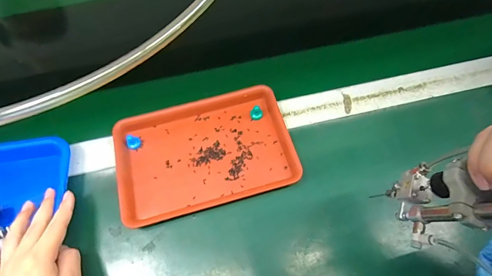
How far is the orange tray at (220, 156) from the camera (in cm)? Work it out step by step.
Endpoints: (116, 180), (288, 131)
Real span ≈ 25.0 cm
Apparent span = √((288 − 116)² + (180 − 131)²) = 179 px
Focal length ≈ 300 px
Depth = focal length × real span ÷ apparent span = 300 × 25.0 ÷ 179 = 41.9 cm
